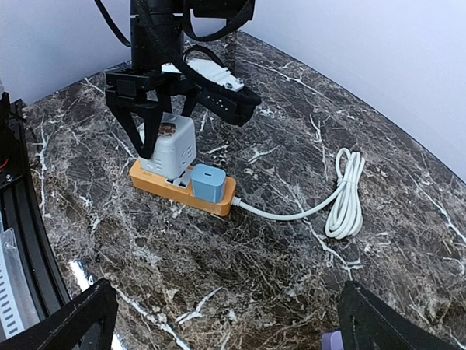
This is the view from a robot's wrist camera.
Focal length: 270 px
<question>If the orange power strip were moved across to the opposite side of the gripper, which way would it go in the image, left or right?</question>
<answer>Right</answer>
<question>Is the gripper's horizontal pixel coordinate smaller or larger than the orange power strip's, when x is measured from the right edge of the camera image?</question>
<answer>Smaller</answer>
